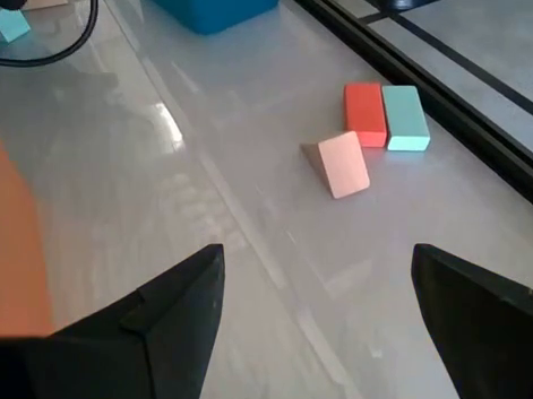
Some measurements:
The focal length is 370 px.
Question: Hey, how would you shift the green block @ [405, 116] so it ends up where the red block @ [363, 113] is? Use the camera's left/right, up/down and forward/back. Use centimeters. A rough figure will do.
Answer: 3 centimeters to the left / 0 centimeters up / 0 centimeters forward

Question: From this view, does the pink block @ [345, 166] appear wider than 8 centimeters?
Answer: no

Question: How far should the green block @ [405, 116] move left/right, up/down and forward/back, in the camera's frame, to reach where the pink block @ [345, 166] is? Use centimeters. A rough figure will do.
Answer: 5 centimeters to the left / 4 centimeters down / 3 centimeters back

